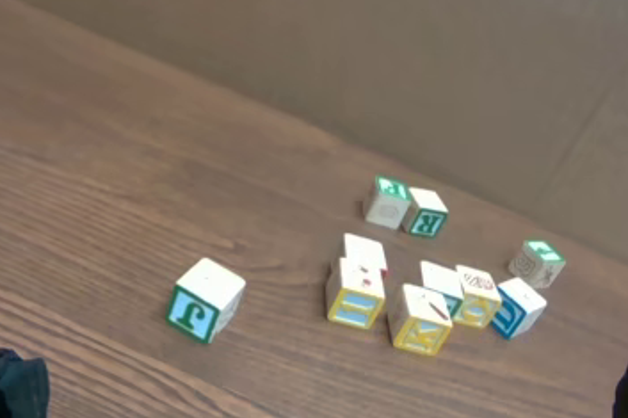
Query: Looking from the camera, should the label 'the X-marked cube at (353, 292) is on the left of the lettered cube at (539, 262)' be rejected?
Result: No
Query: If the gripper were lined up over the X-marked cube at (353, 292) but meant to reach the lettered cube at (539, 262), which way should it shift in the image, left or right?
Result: Right
